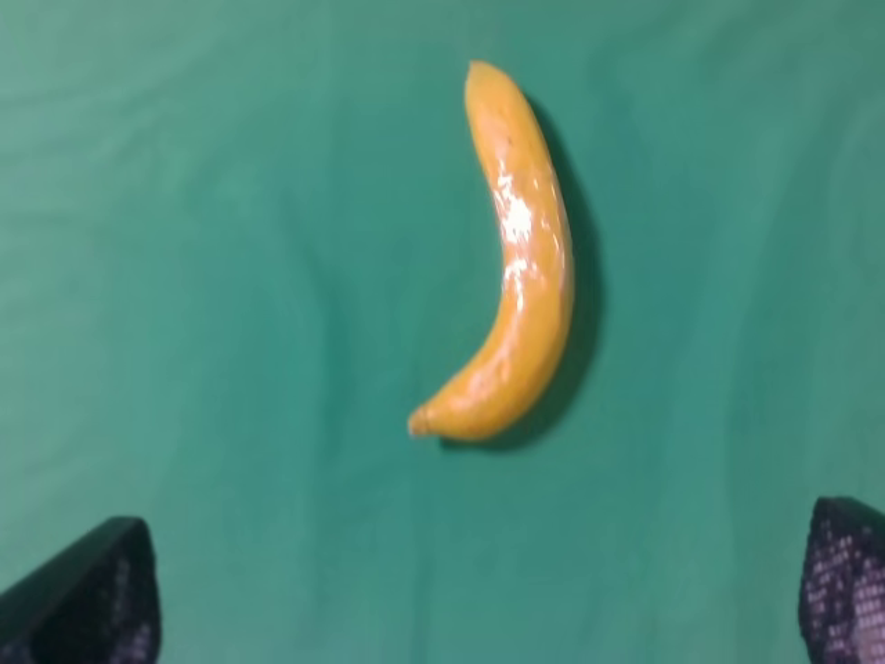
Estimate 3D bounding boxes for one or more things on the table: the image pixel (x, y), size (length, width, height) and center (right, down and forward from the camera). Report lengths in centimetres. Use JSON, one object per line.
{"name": "yellow banana", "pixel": [523, 349], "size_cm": [17.7, 6.4, 3.0], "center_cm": [3.0, -3.7, 38.6]}

